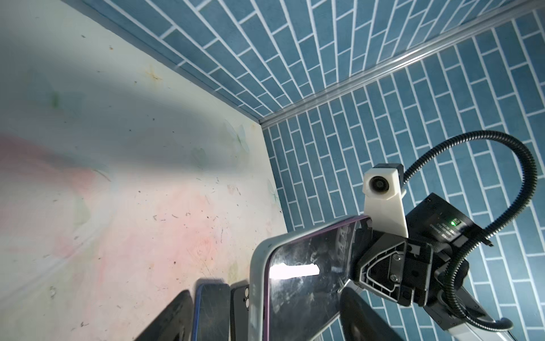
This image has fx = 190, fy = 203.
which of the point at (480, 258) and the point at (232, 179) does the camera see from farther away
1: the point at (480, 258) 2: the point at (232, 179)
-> 1: the point at (480, 258)
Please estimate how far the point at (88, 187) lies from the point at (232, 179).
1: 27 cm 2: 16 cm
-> 1: 27 cm
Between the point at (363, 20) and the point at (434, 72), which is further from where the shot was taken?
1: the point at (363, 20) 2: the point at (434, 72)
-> 2: the point at (434, 72)
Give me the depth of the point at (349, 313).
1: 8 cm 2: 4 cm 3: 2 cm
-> 1: 8 cm
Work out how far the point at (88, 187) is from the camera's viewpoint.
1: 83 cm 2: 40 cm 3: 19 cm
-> 3: 19 cm
